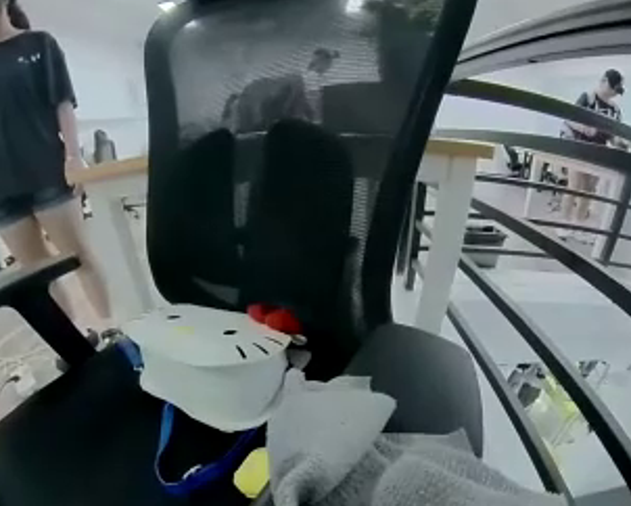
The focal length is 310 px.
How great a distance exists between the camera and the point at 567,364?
46.0 centimetres

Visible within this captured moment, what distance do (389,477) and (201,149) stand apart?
487mm

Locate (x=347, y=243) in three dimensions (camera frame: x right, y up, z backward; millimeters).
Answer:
(37, 11, -371)

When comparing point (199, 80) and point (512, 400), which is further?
point (512, 400)

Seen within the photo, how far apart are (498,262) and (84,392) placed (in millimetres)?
1920

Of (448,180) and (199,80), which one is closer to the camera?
(199,80)

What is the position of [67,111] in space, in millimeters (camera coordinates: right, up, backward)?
(-810, 539, -923)

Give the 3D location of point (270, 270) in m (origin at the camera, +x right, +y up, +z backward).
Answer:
(-0.061, -0.023, -0.433)

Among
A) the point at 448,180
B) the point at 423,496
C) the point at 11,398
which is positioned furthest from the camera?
the point at 11,398

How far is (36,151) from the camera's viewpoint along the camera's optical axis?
34.18 inches

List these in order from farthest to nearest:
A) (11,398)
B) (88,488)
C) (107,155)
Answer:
(107,155)
(11,398)
(88,488)

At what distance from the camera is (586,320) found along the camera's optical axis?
138.2 centimetres

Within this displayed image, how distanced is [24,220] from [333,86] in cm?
116.5

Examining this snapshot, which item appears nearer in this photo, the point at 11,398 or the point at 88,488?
the point at 88,488

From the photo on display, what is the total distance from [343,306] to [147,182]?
405mm

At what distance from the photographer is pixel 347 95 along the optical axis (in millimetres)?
363

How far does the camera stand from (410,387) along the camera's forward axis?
15.8 cm

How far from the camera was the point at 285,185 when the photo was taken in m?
0.41

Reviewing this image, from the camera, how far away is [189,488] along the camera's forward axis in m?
0.24

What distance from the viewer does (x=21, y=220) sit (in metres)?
0.90

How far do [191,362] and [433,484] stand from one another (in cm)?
28.1

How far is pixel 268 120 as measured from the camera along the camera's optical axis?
0.41 metres

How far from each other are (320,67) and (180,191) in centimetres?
27.4
